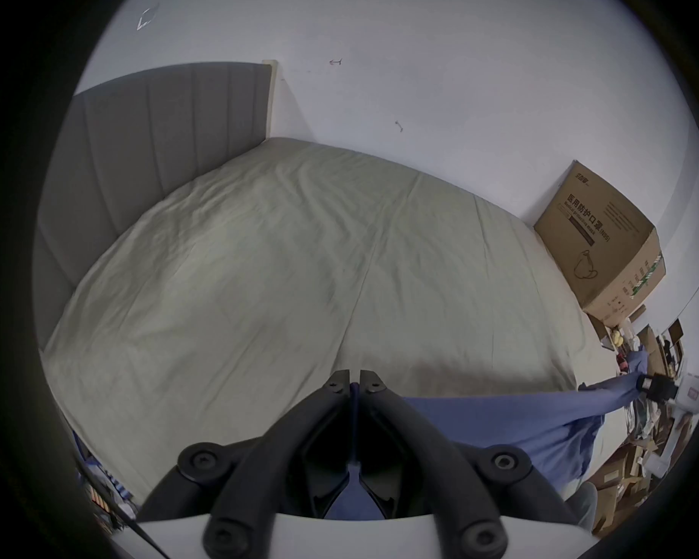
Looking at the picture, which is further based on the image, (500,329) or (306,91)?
(306,91)

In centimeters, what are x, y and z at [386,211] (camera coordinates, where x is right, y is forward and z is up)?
(9.8, 55.0, 18.1)

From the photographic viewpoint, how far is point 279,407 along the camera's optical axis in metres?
0.220

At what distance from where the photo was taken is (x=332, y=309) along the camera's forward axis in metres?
0.326

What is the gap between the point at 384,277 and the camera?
0.390 metres

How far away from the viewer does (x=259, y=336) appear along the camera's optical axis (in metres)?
0.273

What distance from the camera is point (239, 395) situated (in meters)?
0.216

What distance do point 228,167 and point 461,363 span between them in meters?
0.843

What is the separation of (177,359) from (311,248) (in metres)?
0.298

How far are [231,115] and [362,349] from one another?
835mm

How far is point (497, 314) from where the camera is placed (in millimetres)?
391

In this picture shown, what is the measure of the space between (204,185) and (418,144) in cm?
84.3

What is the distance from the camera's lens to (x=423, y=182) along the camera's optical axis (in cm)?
78.9

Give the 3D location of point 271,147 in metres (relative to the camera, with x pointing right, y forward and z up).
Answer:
(-0.333, 0.766, 0.558)

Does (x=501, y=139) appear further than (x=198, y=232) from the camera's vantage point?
Yes

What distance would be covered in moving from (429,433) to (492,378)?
346 mm

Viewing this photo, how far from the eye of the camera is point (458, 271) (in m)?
0.451

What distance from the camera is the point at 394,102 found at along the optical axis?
2.220ft

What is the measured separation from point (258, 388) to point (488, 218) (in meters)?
0.913

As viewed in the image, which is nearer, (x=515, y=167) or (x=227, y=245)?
(x=227, y=245)

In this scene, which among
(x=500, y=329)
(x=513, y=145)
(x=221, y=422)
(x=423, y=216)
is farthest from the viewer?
(x=513, y=145)

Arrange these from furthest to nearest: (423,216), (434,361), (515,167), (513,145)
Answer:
(515,167)
(513,145)
(423,216)
(434,361)

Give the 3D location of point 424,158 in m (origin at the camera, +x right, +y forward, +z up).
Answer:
(0.332, 0.828, 0.544)
